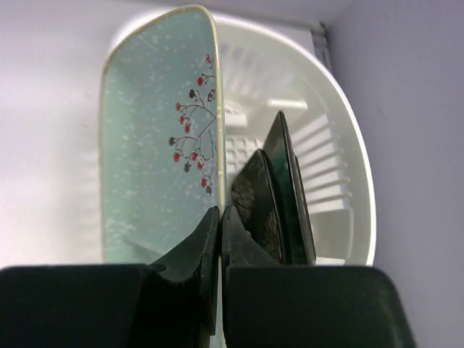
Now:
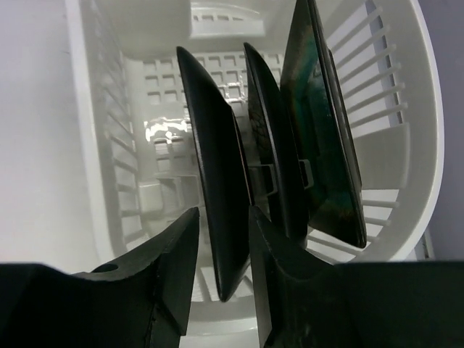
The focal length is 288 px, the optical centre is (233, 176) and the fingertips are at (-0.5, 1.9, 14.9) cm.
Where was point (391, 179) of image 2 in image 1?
[338, 251]
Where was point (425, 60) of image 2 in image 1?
[362, 164]
